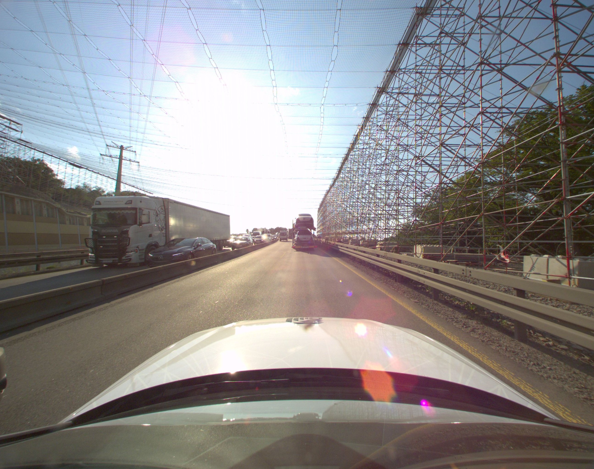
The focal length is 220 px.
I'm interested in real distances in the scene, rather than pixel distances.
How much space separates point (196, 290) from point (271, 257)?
9029mm

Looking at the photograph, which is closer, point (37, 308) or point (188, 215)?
point (37, 308)

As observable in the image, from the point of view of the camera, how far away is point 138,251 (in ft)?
38.4

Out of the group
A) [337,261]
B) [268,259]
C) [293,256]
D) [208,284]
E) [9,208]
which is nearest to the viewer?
[208,284]

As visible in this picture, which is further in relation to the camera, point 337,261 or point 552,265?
point 337,261

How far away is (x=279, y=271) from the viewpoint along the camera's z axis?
9345 millimetres

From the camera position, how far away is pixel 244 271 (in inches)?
375

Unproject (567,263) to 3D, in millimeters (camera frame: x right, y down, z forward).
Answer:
(7760, 883, 6478)

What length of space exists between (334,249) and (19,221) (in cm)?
6398

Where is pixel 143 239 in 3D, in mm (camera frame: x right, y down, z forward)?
(-8443, 345, 11914)

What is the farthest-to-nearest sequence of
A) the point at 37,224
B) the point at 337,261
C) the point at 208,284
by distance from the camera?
1. the point at 37,224
2. the point at 337,261
3. the point at 208,284

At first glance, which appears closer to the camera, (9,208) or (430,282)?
(430,282)

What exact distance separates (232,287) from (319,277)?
3.04 metres

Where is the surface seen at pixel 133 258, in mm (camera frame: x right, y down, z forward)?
(-8507, 1252, 11283)

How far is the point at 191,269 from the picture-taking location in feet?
32.0

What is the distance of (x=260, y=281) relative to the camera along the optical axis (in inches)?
293

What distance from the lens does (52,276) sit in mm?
9058

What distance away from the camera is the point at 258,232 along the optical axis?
57.2 m

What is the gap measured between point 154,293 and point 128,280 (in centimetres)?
105

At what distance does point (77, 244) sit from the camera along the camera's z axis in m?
56.2

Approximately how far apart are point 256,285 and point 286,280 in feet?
3.99

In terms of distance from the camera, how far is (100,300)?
533 cm

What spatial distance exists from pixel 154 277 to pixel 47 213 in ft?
225
